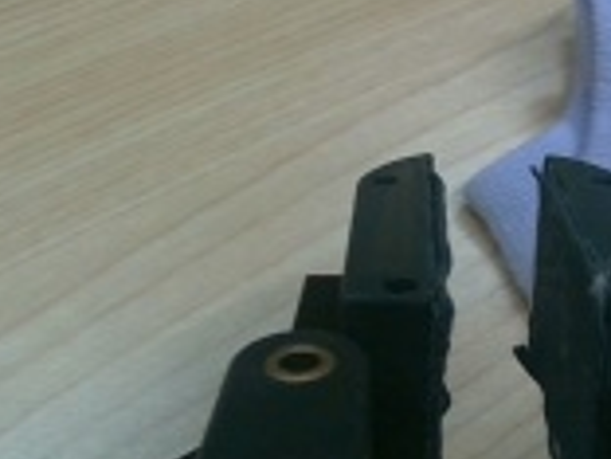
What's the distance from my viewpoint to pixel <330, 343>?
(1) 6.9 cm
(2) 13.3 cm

1

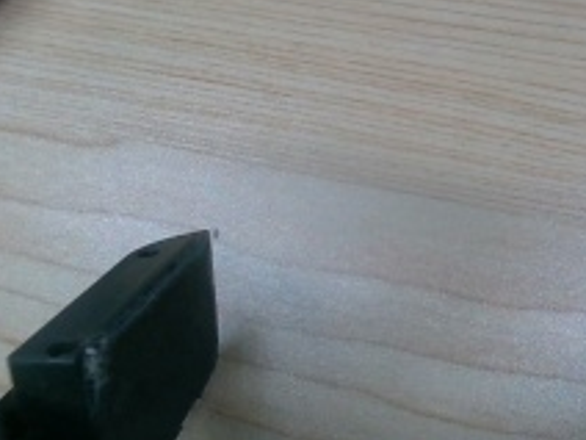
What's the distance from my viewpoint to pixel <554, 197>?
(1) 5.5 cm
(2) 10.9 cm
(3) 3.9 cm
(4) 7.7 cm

2

